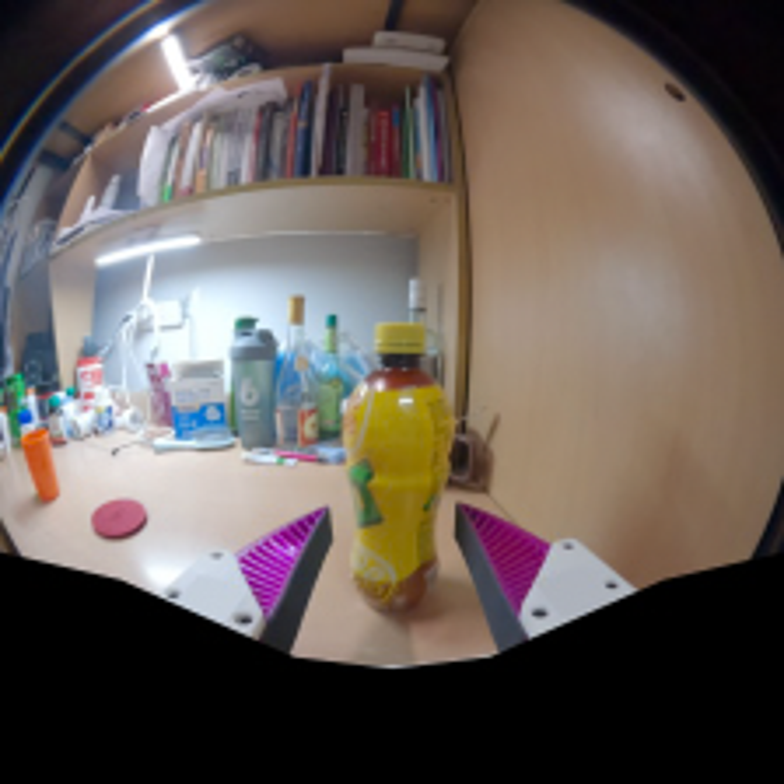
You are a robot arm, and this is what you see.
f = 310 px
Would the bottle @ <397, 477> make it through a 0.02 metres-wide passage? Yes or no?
No.

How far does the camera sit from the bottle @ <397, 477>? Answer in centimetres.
16 centimetres.

